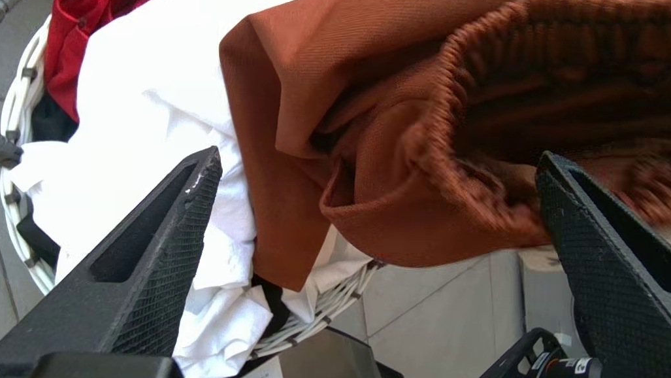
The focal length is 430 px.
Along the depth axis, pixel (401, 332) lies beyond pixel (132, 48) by 86.1 centimeters.
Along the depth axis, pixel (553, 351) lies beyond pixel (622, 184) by 46.2 centimeters.
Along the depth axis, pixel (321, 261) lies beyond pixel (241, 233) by 13.7 centimeters.
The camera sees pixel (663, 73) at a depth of 13.1 centimeters.
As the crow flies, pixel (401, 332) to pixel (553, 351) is 54.1 centimeters.
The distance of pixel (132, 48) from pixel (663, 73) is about 25.2 centimeters.
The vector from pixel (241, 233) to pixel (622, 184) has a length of 22.9 centimeters.
